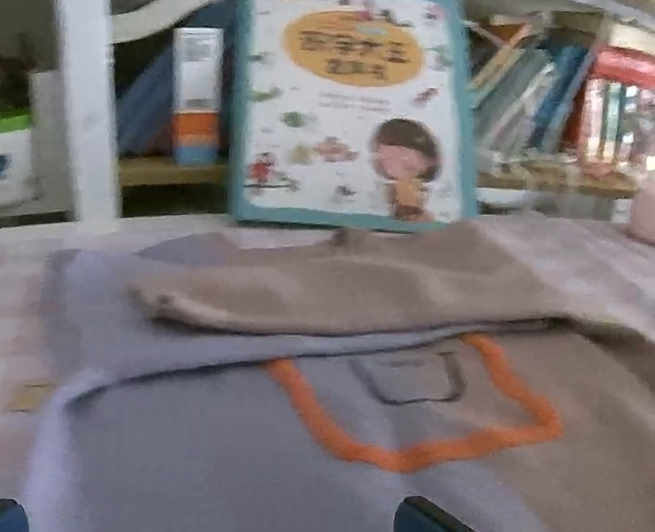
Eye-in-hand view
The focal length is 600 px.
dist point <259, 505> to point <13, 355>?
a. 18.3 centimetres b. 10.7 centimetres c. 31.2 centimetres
a
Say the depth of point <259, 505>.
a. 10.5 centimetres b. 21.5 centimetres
b
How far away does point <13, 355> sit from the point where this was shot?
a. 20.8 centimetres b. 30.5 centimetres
b
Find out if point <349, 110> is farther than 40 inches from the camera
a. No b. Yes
a
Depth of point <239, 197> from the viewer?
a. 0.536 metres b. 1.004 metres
a
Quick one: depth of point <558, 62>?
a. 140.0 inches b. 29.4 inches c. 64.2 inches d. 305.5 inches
b
